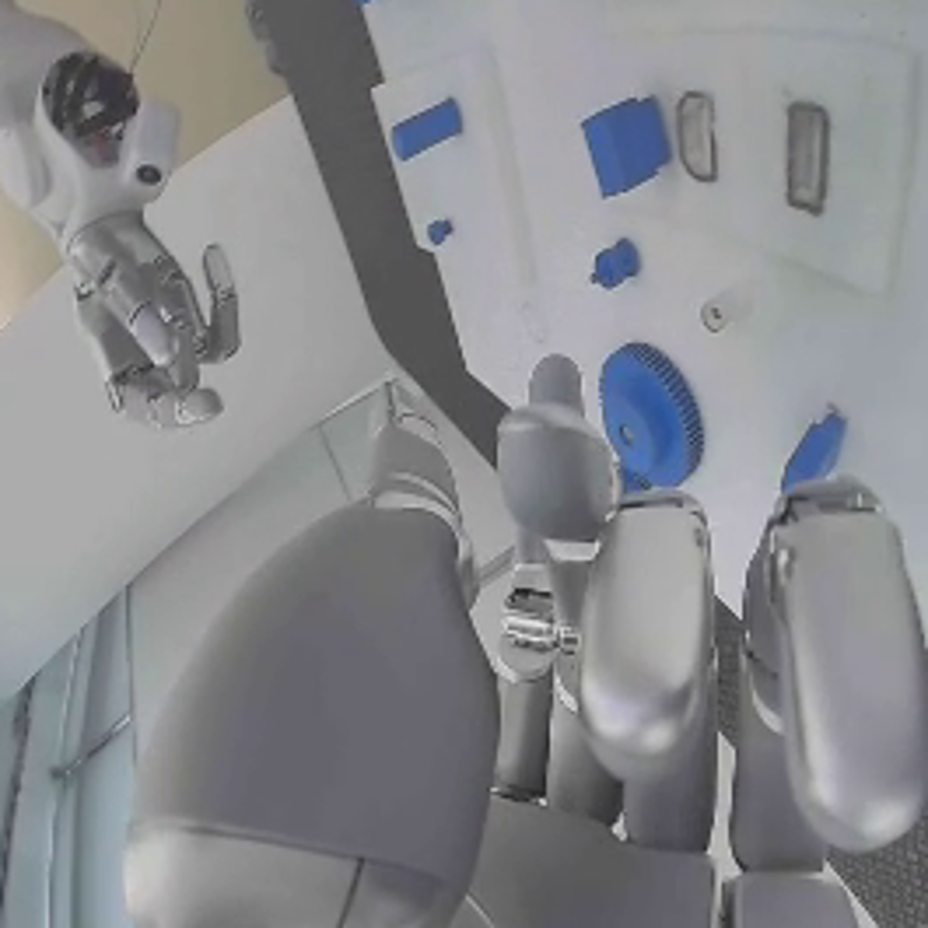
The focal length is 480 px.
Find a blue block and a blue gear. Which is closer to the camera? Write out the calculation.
Blue block: pixel (632, 138), depth ≈ 12.1 cm
Blue gear: pixel (653, 425), depth ≈ 19.9 cm
Depths: 12.1 < 19.9
Closer to the camera: blue block
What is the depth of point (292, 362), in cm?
164.2
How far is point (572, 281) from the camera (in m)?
0.231
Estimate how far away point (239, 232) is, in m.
1.376
